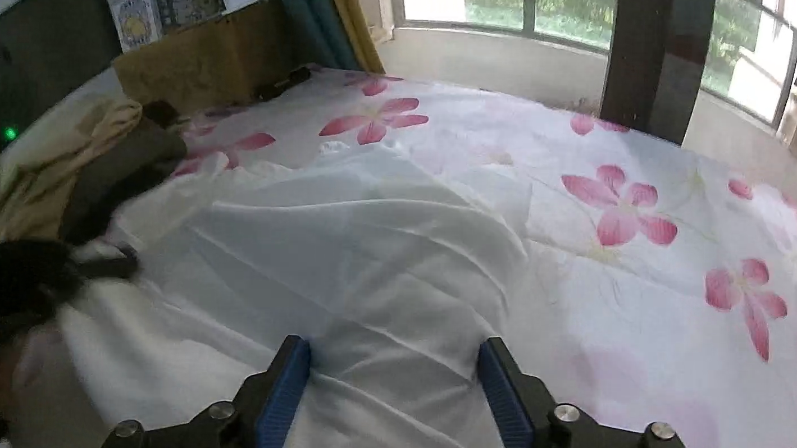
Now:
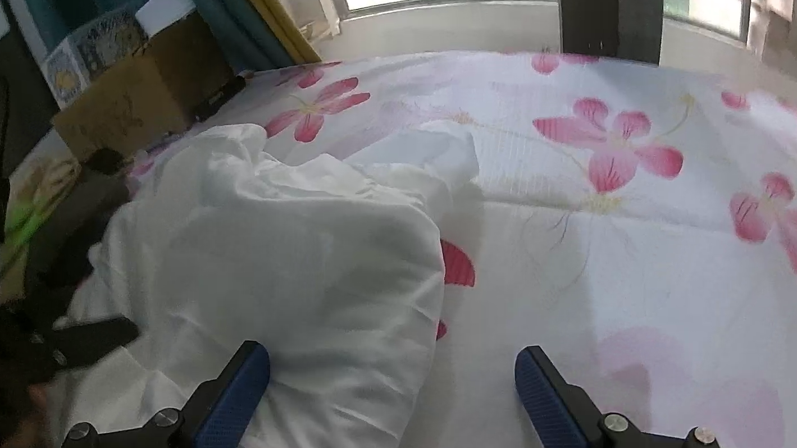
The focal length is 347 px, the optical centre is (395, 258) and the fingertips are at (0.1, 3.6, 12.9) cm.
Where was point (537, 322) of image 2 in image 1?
[534, 335]
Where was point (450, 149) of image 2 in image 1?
[512, 192]
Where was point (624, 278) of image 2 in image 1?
[606, 314]
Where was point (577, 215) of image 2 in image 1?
[581, 259]
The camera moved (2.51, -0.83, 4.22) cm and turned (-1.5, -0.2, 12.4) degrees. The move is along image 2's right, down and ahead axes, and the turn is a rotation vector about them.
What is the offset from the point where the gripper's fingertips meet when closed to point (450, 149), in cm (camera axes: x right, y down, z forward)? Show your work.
Same point in image 1: (512, 192)
Lens distortion: too large to triangulate
Depth ≈ 16.4 cm
Right of the camera ≈ 2.7 cm
Down from the camera ≈ -5.4 cm
Offset = (right, down, depth) - fingertips = (2.7, -5.4, 16.4) - (0.1, 3.6, 12.9) = (2.6, -9.0, 3.5) cm
Is that point where the fingertips would close? no
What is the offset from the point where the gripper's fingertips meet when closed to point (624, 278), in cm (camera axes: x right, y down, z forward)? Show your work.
Same point in image 1: (606, 314)
Lens distortion: too large to triangulate
Depth ≈ 12.5 cm
Right of the camera ≈ 9.8 cm
Down from the camera ≈ 0.9 cm
Offset = (right, down, depth) - fingertips = (9.8, 0.9, 12.5) - (0.1, 3.6, 12.9) = (9.7, -2.7, -0.4) cm
Is that point where the fingertips would close? no
